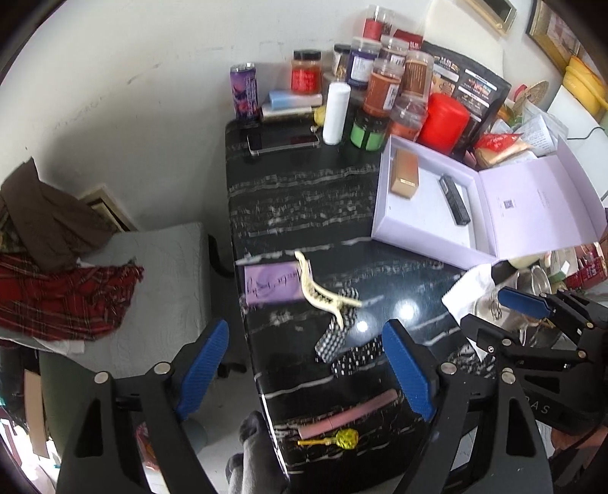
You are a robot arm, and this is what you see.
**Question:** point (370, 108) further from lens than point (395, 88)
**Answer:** yes

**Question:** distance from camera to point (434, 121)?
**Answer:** The distance between the camera and point (434, 121) comes out to 37.3 centimetres.

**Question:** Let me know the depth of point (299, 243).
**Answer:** Point (299, 243) lies at roughly 34.1 centimetres from the camera.

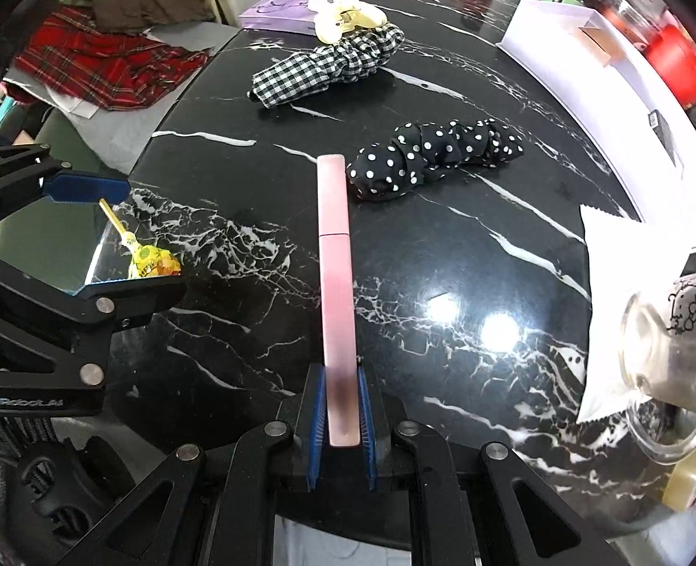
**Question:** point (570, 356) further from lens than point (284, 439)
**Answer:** yes

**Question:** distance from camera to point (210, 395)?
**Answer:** The distance between the camera and point (210, 395) comes out to 12.6 centimetres.

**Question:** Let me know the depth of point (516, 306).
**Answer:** Point (516, 306) lies at roughly 12.8 centimetres from the camera.

